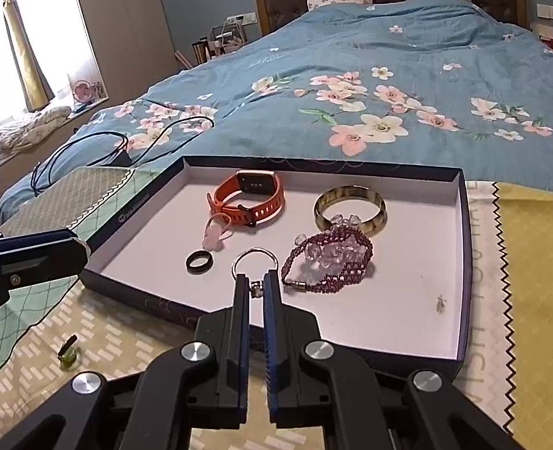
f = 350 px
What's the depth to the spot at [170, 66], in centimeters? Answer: It's about 267.0 cm away.
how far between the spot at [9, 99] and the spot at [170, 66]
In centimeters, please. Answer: That's roughly 139.0 cm.
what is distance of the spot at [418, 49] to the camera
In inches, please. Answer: The camera is 42.8 in from the spot at [418, 49].
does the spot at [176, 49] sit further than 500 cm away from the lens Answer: Nope
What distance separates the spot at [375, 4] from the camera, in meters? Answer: Roughly 1.685 m.
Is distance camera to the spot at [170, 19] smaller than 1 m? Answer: Nope
